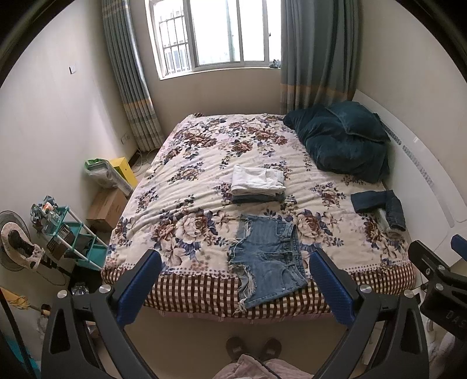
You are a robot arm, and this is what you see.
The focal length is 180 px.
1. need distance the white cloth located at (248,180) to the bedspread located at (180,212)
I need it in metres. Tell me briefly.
~0.420 m
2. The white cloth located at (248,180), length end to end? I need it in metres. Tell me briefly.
It measures roughly 0.294 m.
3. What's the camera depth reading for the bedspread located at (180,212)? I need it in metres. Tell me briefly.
Its depth is about 0.973 m.
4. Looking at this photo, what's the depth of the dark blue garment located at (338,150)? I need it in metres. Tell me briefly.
Close to 1.044 m.
